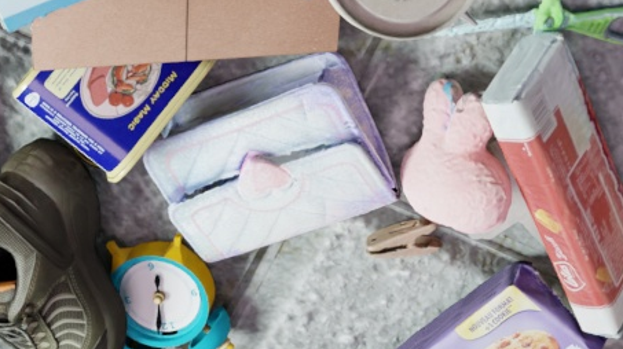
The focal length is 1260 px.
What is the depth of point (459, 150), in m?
0.857
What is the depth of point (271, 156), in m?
0.884
